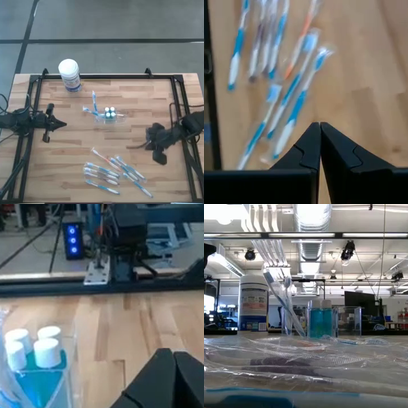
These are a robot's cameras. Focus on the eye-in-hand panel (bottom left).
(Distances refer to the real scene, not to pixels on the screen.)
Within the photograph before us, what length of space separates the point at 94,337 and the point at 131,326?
0.052 meters

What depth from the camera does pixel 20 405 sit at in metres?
0.259

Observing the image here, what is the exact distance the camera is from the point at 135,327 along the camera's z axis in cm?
45.0

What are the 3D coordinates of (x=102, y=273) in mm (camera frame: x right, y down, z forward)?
(2, -57, 621)

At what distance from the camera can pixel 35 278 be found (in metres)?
0.624

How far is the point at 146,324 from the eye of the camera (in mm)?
457

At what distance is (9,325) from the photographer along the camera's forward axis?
48.2 cm

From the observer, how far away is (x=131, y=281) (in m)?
0.581

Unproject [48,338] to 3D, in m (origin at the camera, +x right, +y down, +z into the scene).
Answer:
(-0.049, 0.030, 0.337)

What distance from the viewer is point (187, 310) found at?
483 mm

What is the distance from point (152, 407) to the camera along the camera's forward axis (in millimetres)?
68

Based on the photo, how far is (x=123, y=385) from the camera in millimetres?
349

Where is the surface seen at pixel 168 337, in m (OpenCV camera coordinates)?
(0.081, 0.038, 0.421)

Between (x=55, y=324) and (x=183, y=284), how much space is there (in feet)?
0.701
